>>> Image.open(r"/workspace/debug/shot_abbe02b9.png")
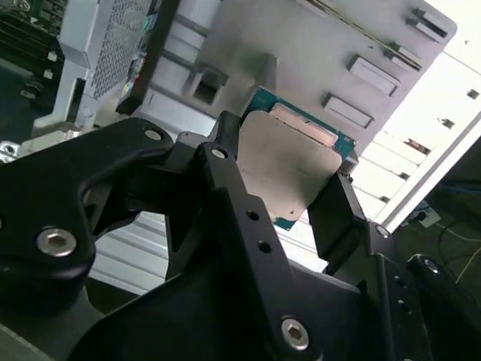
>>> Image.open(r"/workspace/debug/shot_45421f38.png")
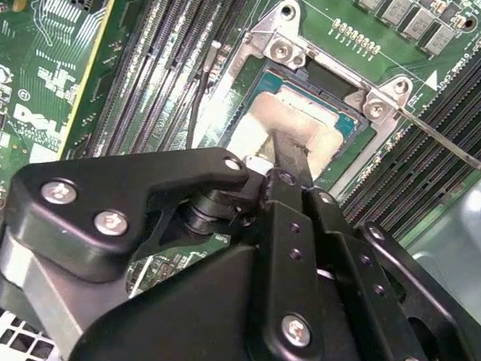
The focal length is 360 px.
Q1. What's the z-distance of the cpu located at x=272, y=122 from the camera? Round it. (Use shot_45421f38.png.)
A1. 6 in from the camera.

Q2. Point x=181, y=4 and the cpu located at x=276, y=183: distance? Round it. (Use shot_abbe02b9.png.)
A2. About 11 in.

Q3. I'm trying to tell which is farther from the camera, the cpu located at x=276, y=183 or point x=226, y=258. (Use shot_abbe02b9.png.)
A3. Probably the cpu located at x=276, y=183.

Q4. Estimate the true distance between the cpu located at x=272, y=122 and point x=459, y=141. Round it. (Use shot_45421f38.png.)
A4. Approximately 3 in.

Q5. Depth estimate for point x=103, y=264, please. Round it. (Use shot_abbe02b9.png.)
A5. About 22 in.

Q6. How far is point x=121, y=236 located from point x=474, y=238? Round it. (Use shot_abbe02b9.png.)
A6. Looks like 59 in.

